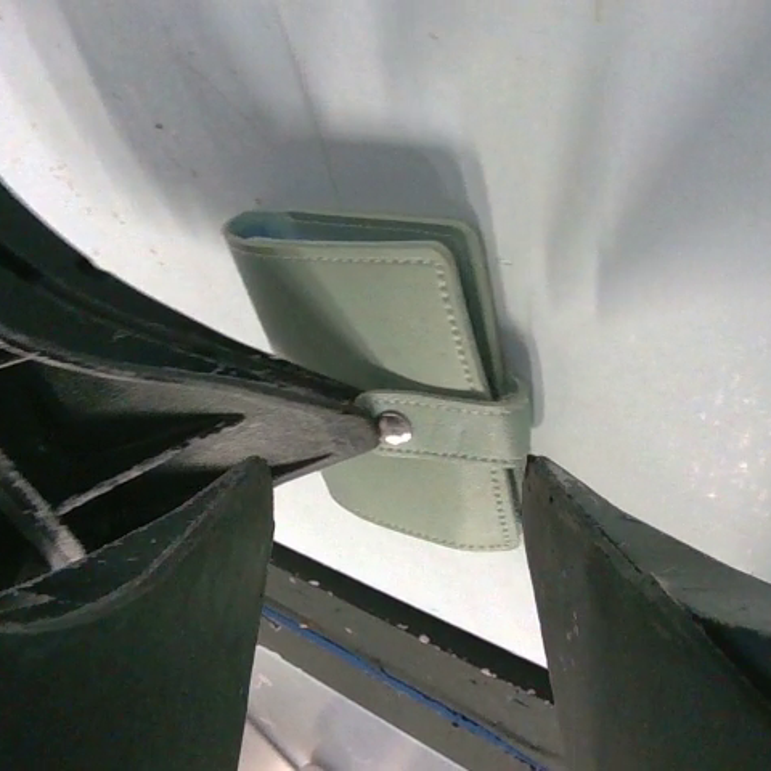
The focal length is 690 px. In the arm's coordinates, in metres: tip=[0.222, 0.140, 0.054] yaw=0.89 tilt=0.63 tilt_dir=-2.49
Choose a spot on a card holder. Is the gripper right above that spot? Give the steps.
Card holder: at (379, 307)
Going straight down, the gripper lands at: (472, 387)
Gap right in the picture ≈ -0.025 m
Gap up in the picture ≈ 0.016 m
Picture right, in the arm's axes = (cos(yaw), sin(yaw)) = (cos(0.89), sin(0.89)) = (0.629, 0.777)
Picture up, in the arm's axes = (-sin(yaw), cos(yaw)) = (-0.777, 0.629)
Move = gap right · picture right + gap up · picture up = -0.025 · (0.629, 0.777) + 0.016 · (-0.777, 0.629) = (-0.028, -0.009) m
New position = tip + move = (0.222, 0.140) + (-0.028, -0.009) = (0.194, 0.131) m
Length of the move = √((-0.028)² + (-0.009)²) = 0.029 m
Lined up (within 0.02 m)? 0.029 ≥ 0.02, so no
